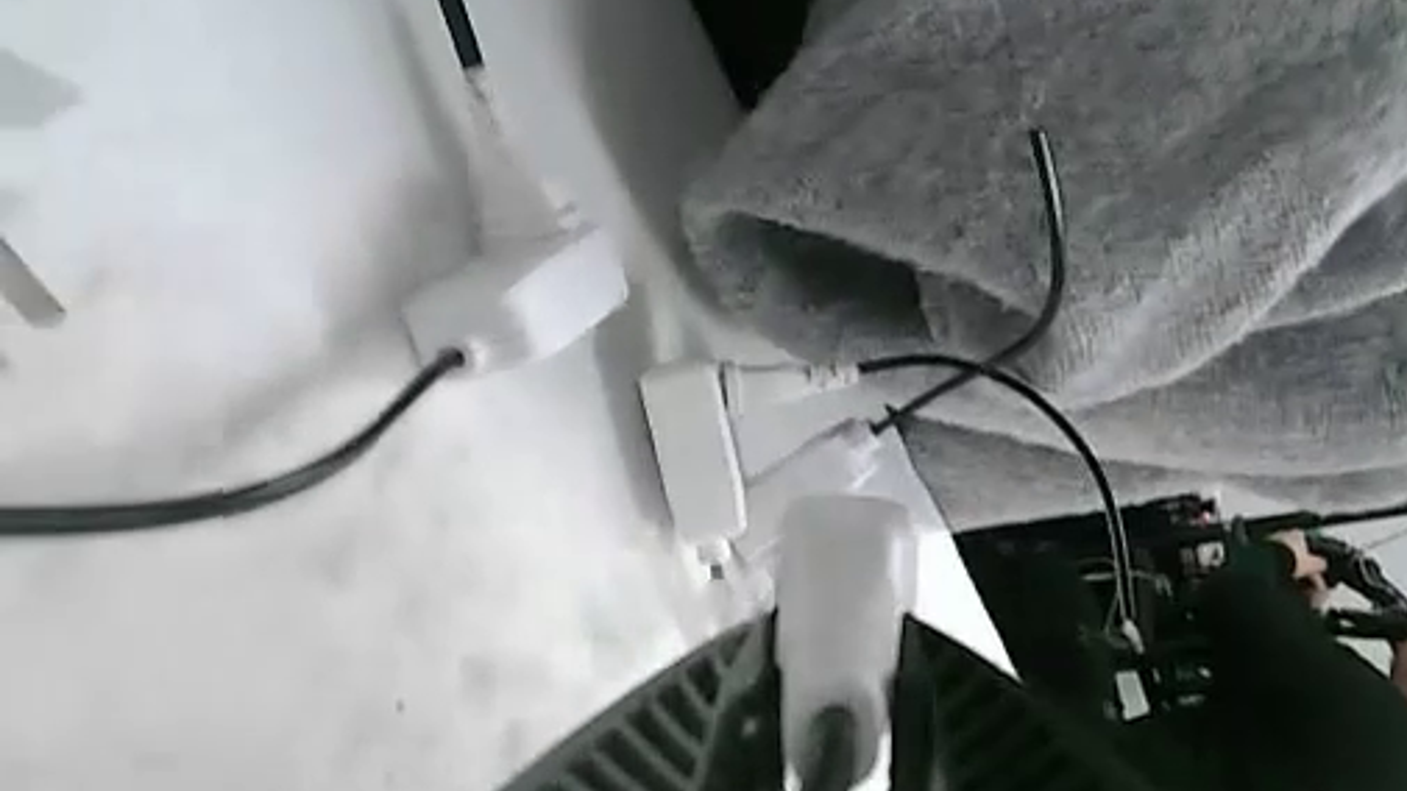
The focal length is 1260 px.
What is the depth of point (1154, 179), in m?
0.30
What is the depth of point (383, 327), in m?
0.23
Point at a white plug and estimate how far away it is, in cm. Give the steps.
Position in the image: (842, 572)
Endpoints: (774, 633), (897, 639)
Apparent size = sqrt((897 - 774)^2 + (639 - 633)^2) = 123 px
True size ≈ 1.2 cm
Depth = focal length * true size / apparent size = 1260 * 1.2 / 123 = 12.3 cm
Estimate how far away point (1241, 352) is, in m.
0.37
